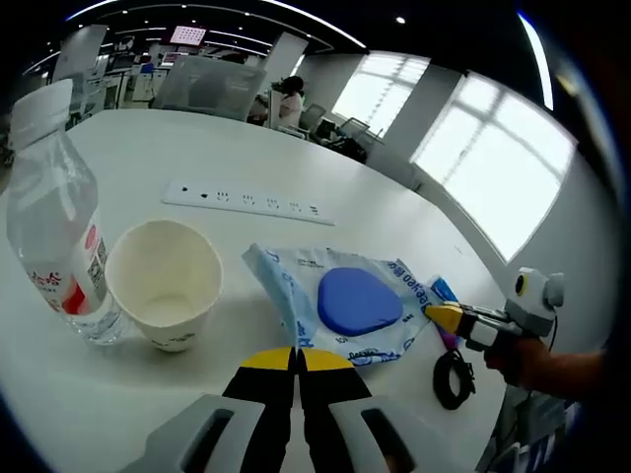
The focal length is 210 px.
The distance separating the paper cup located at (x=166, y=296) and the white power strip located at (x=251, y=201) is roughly 19.4 centimeters.
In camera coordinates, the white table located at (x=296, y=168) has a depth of 45.7 centimeters.
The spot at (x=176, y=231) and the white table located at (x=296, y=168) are 38.0 centimeters apart.
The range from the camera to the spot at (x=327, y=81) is 358.7 centimeters.
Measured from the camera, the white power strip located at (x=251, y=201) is 30.4 centimeters away.
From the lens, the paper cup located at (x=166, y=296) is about 15.3 centimeters away.
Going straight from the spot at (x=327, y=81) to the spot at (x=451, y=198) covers 382.1 centimeters.
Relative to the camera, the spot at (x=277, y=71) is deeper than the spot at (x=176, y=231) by 345.5 centimeters.
